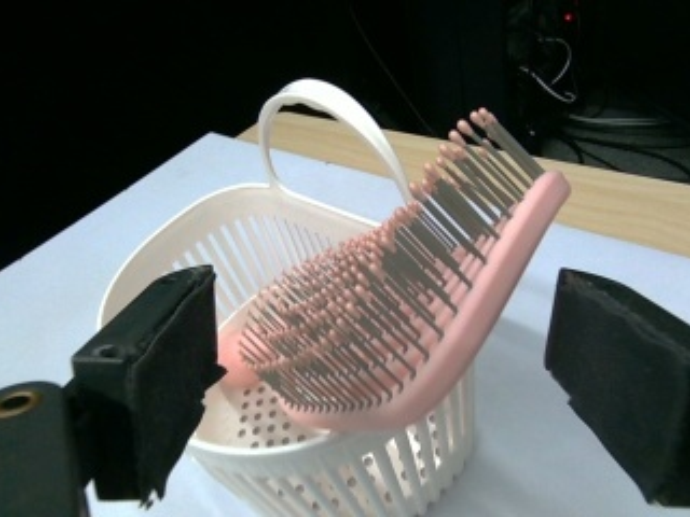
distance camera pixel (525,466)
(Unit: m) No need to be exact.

0.21m

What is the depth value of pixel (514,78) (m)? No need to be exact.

1.24m

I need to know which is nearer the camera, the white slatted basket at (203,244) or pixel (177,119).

the white slatted basket at (203,244)

